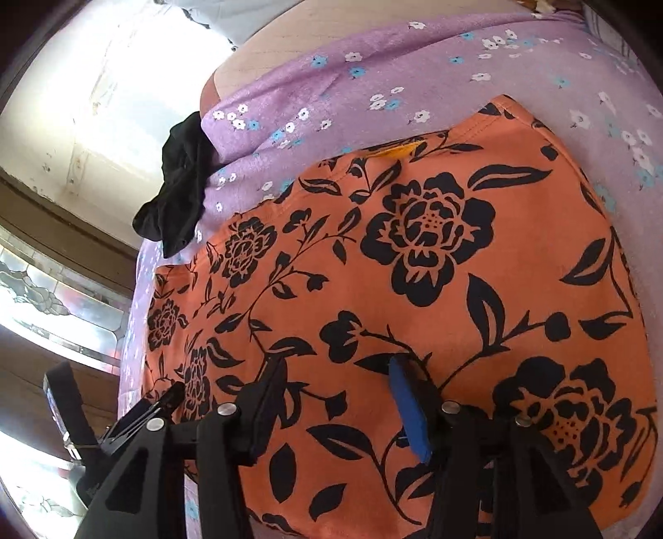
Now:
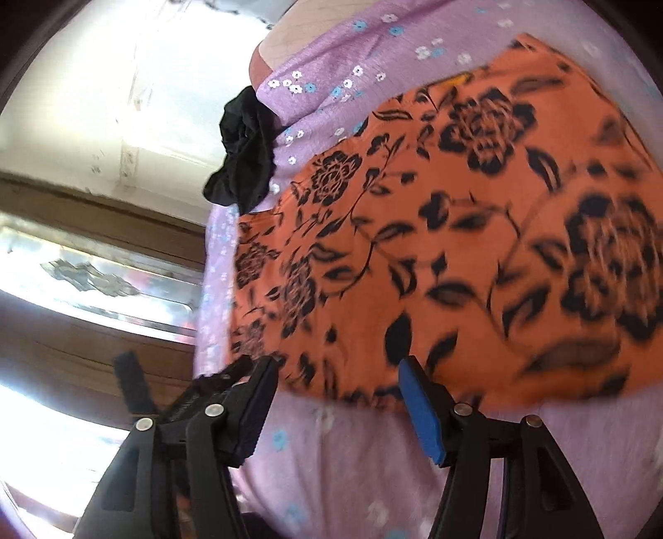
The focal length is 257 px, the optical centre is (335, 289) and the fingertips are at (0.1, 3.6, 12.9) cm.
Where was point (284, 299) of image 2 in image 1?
[187, 383]
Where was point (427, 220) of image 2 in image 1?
[329, 347]
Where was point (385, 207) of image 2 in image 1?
[286, 316]
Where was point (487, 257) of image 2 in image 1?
[391, 412]
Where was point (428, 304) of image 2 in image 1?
[317, 445]
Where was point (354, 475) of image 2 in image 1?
out of view
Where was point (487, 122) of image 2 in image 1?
[428, 220]
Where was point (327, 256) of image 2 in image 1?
[221, 359]
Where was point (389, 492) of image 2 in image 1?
out of view
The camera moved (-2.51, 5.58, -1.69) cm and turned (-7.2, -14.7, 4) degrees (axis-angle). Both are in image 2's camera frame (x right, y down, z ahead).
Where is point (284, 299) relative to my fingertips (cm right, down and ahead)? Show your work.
Same point in image 1: (187, 383)
Lens distortion: too large to triangulate
Estimated depth ≈ 24.9 cm
Right of the camera = (x - centre x) * depth / focal length = (284 - 335) * 24.9 / 257 = -4.9 cm
Down from the camera = (y - centre y) * depth / focal length = (299 - 289) * 24.9 / 257 = 1.0 cm
From the fingertips = (right, down, depth) - fingertips = (-4.9, 1.0, 24.9) - (0.1, 3.6, 12.9) = (-5.0, -2.6, 12.0) cm
Between the fingers? no
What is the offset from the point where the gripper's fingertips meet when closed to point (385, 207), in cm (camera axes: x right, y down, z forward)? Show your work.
Same point in image 1: (286, 316)
Lens distortion: small
With the camera's turn undone = (286, 316) rotated by (7.2, 14.7, -4) degrees = (353, 284)
Parallax in y = 284 - 207 = 77 px
Pixels from centre = 284 - 289 = -5 px
Depth = (focal length * move down - pixels from centre * move ahead) / parallax = (257 * 5.58 - (-5) * (-1.69)) / 77 = (1434.06 - 8.45) / 77 = 1425.61 / 77 = 18.5 cm
Right of the camera ≈ 3.8 cm
Down from the camera ≈ -6.2 cm
From the fingertips = (right, down, depth) - fingertips = (3.8, -6.2, 18.5) - (0.1, 3.6, 12.9) = (3.7, -9.8, 5.6) cm
Between the fingers? no
